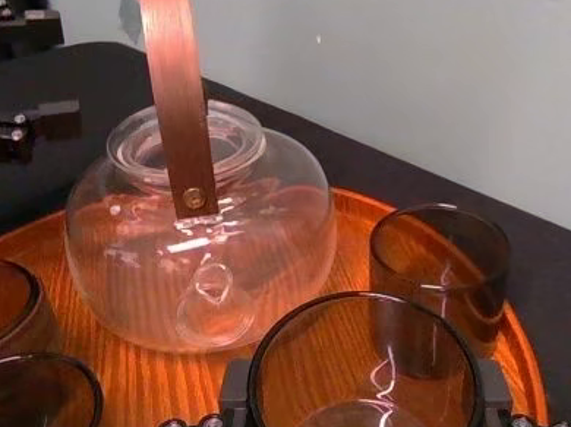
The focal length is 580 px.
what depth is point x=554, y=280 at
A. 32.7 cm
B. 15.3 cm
A. 32.7 cm
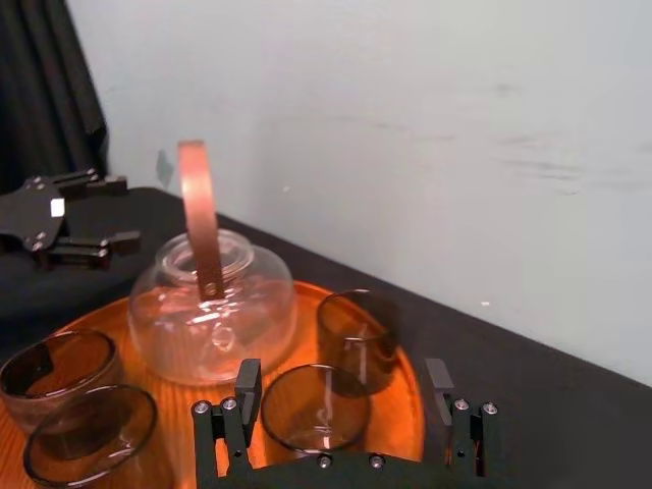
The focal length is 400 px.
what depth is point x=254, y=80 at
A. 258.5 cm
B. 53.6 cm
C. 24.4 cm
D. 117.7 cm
B. 53.6 cm
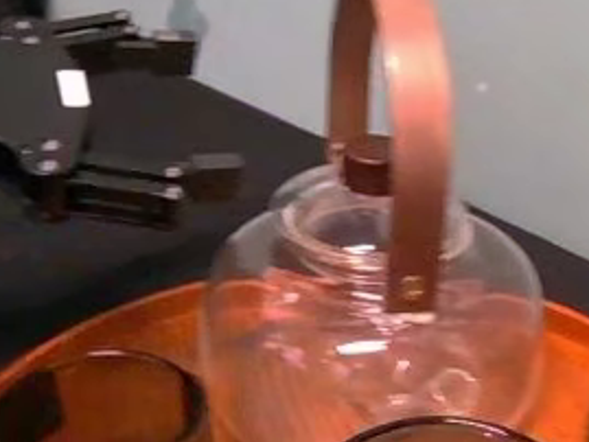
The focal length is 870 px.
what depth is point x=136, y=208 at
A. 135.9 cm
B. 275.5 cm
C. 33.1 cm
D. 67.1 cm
C. 33.1 cm
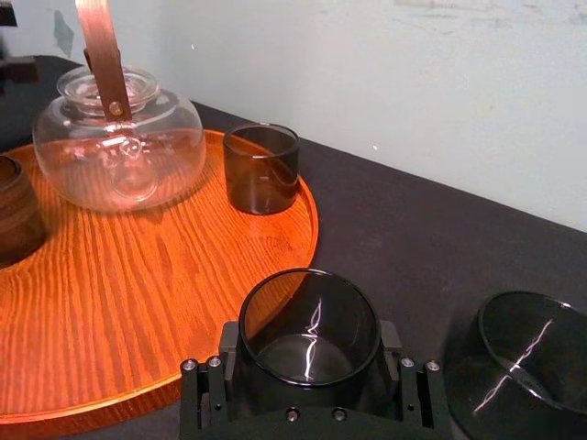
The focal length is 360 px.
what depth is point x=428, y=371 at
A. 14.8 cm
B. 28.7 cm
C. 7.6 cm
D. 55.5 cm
A. 14.8 cm
